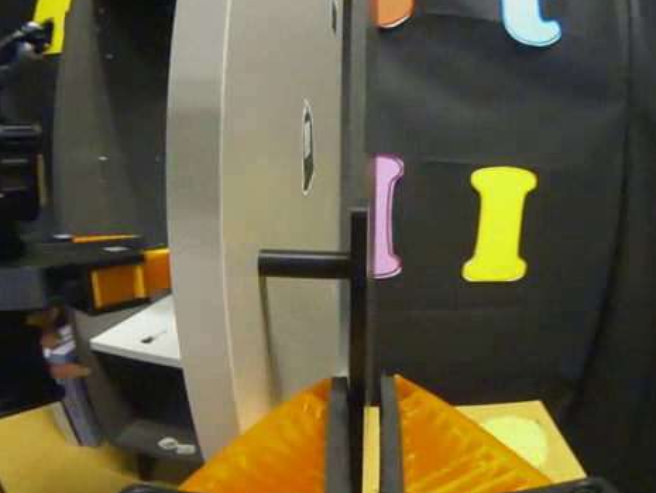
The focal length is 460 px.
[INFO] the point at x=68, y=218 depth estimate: 50.5 centimeters.
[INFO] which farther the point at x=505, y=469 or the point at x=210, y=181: The point at x=210, y=181.
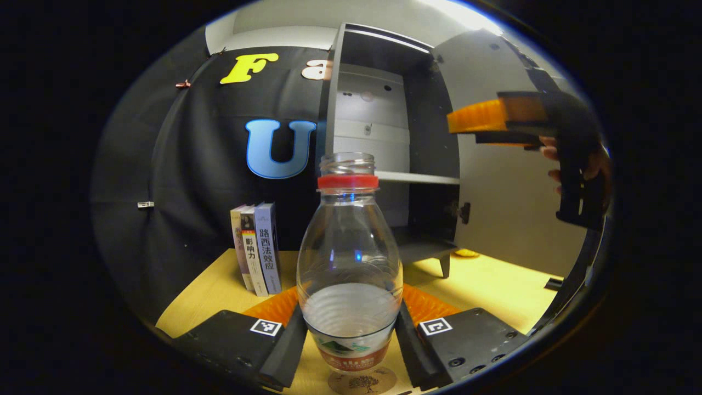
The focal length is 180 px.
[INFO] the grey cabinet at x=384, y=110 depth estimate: 62.5 centimeters.
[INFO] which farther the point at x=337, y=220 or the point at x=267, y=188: The point at x=267, y=188.
